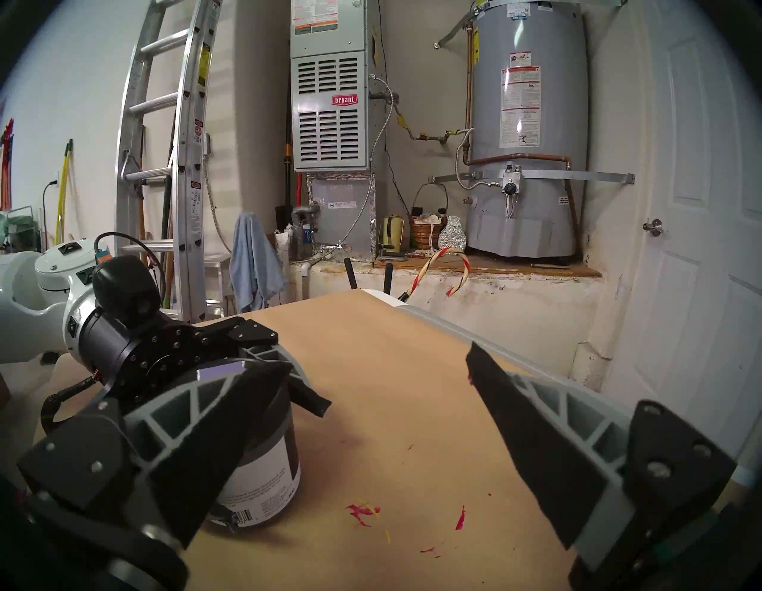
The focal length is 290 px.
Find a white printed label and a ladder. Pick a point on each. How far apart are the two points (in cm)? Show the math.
White printed label: pixel (340, 204), depth ≈ 150.1 cm
Ladder: pixel (189, 101), depth ≈ 98.5 cm
Difference in the image plane ≈ 61.6 cm
Depth difference = 150.1 - 98.5 = 51.6 cm
Distance = √(difference in the image plane² + depth difference²) = √(61.6² + 51.6²) = 80.4 cm
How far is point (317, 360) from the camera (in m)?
0.321
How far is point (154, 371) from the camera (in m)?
0.173
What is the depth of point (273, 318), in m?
0.414
